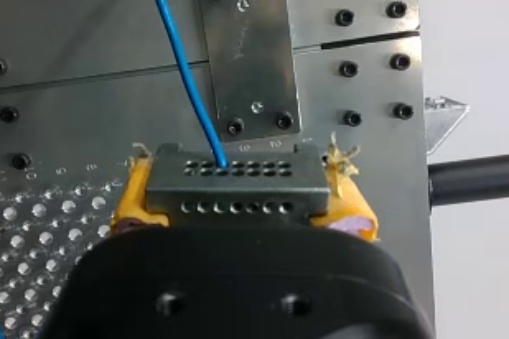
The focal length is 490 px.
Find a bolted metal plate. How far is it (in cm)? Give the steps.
Position in the image: (246, 9)
Edge pixels: (210, 59), (290, 47)
Size in the image = √((290 − 210)² + (59 − 47)²) = 81 px
Physical size ≈ 4.8 cm
Distance = focal length × physical size ÷ size in the image = 490 × 4.8 ÷ 81 = 29.0 cm
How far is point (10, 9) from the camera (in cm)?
29.9
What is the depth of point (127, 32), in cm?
30.0
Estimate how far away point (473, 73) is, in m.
0.344
